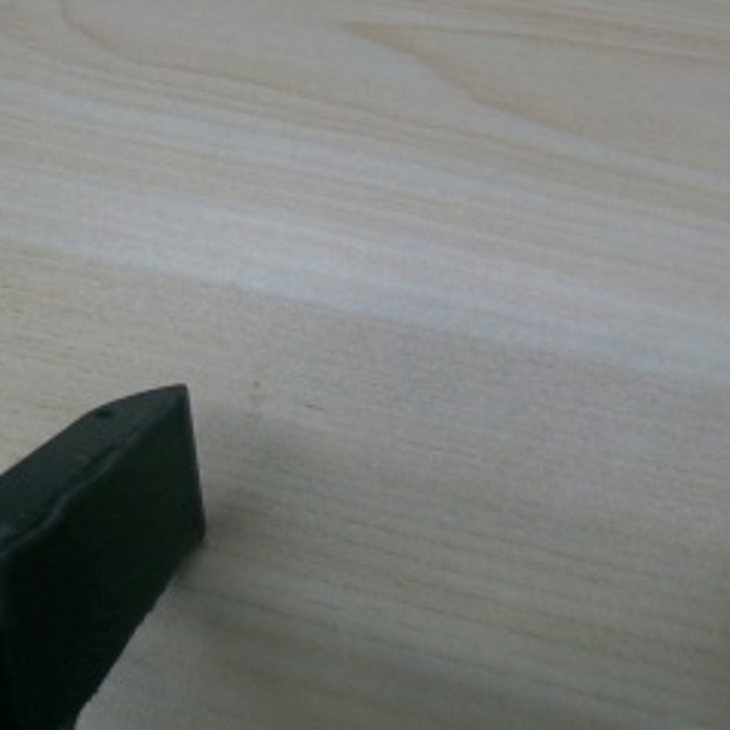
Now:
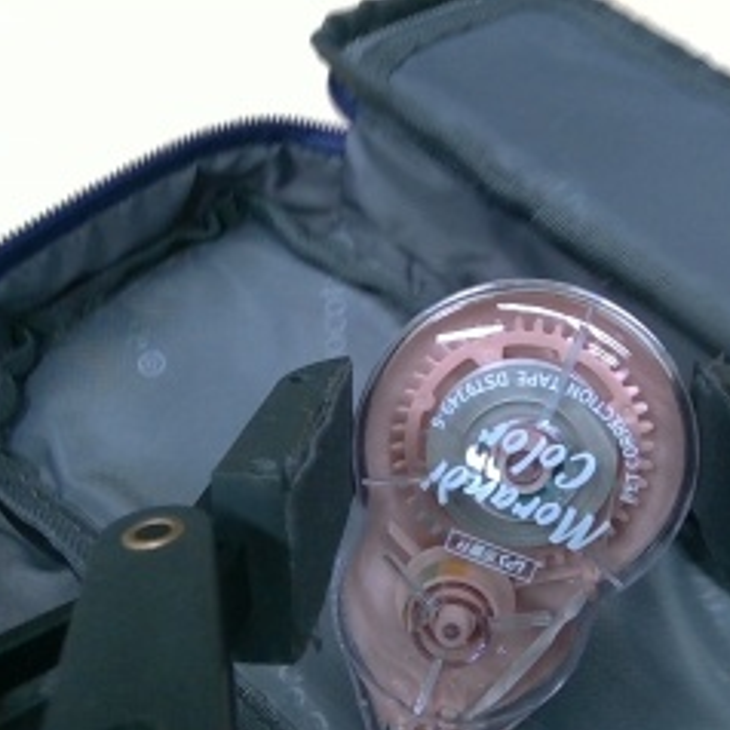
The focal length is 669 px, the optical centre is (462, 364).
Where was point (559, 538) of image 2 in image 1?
out of view
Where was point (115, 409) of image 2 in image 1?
out of view
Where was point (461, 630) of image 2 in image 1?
out of view
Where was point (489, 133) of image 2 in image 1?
out of view
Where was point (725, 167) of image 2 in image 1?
out of view
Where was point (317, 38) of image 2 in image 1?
out of view
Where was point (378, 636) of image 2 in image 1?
out of view
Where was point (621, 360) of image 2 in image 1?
out of view
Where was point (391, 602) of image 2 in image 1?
out of view
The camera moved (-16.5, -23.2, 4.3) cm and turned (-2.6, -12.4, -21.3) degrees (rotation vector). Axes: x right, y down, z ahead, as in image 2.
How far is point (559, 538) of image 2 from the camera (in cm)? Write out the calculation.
Same point in image 1: out of view, so can't triangulate
Depth by eye ≈ 8.8 cm
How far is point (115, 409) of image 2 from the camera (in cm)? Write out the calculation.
Same point in image 1: out of view, so can't triangulate
Depth by eye ≈ 16.2 cm
